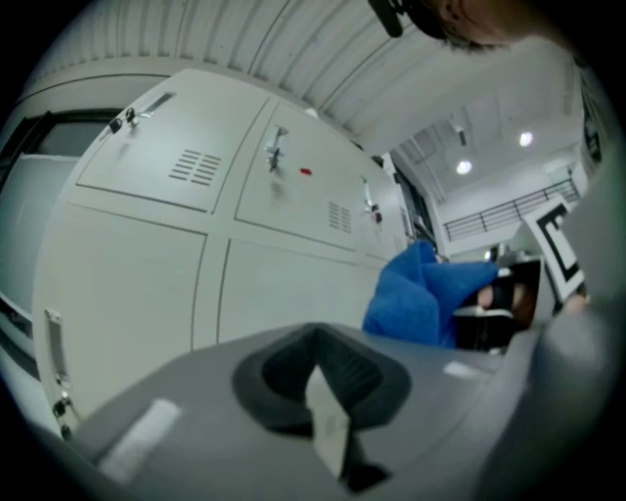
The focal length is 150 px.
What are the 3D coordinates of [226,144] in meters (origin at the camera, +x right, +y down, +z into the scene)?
(-0.159, -0.191, 0.211)

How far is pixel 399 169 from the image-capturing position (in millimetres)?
3722

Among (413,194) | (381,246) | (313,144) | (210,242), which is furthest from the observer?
(413,194)

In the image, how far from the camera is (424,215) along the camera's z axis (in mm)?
3843

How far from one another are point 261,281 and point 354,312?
19.8 cm

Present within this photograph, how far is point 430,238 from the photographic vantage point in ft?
11.143

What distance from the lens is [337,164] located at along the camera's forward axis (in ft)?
1.275

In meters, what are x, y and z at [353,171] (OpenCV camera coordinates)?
(0.126, -0.249, 0.430)

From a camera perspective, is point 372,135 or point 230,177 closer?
point 230,177

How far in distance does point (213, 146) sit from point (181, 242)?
0.581ft

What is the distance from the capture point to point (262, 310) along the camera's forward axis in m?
0.189

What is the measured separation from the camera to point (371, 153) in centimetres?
140.1

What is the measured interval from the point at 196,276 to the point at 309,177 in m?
0.282

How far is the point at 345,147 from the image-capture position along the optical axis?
0.455 meters

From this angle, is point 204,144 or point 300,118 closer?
point 204,144

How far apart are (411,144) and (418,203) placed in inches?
68.23

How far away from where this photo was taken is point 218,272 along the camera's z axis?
0.555 ft
